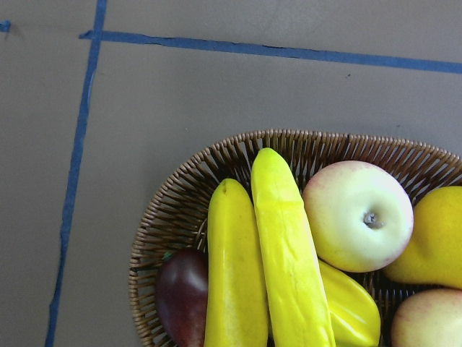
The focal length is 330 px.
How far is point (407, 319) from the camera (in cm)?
24.0
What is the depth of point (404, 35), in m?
0.311
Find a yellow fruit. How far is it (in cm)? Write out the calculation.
Location: (430, 260)
Edges: (423, 198), (423, 283)
Apparent size = 283 − 198 = 85 px
Actual size ≈ 6.3 cm
Distance = focal length × actual size ÷ apparent size = 330 × 6.3 ÷ 85 = 24.5 cm
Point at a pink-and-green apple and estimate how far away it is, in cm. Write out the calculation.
Location: (358, 207)
Edges: (346, 160), (375, 269)
Apparent size = √((375 − 346)² + (269 − 160)²) = 113 px
Actual size ≈ 7.8 cm
Distance = focal length × actual size ÷ apparent size = 330 × 7.8 ÷ 113 = 22.8 cm
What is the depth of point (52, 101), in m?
0.318
